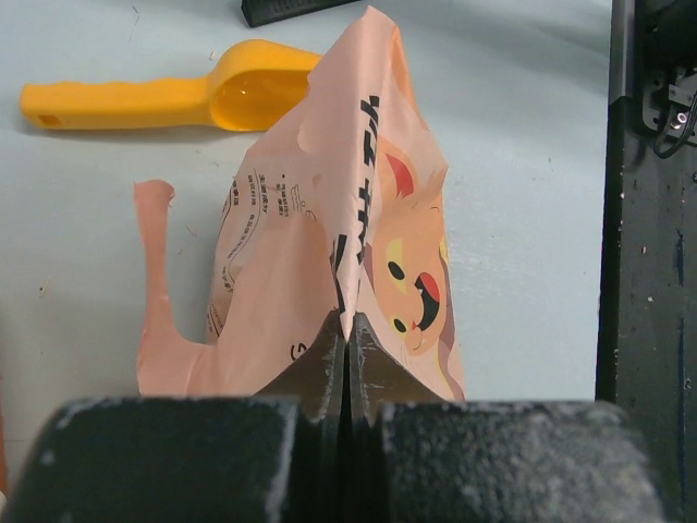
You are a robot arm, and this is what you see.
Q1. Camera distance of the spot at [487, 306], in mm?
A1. ~319 mm

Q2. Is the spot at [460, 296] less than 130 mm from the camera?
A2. no

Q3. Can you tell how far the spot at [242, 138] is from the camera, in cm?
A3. ~30.2 cm

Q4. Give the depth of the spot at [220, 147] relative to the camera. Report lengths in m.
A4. ~0.297 m

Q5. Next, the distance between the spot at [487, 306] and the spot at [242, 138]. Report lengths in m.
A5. ~0.217 m

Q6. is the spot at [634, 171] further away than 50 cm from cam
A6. no

